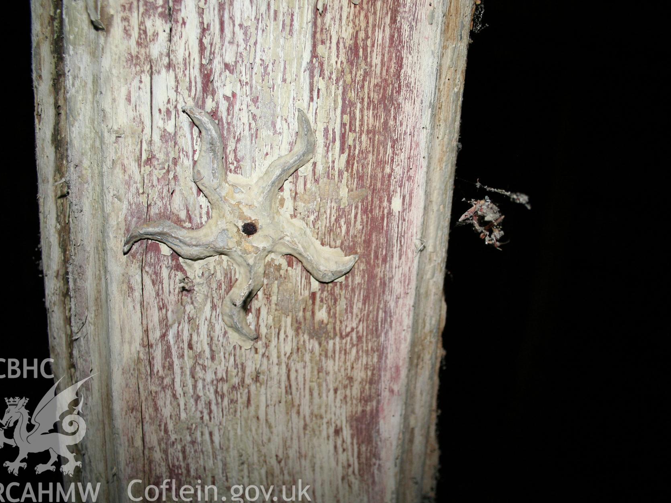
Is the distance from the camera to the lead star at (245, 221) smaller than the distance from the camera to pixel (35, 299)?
yes
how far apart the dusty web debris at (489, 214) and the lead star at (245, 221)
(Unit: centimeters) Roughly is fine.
about 10 cm
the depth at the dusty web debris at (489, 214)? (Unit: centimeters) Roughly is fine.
about 19 cm
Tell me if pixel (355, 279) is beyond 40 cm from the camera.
no
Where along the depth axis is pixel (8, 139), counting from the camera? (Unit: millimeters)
about 216 mm
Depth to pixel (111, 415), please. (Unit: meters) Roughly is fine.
about 0.18 m
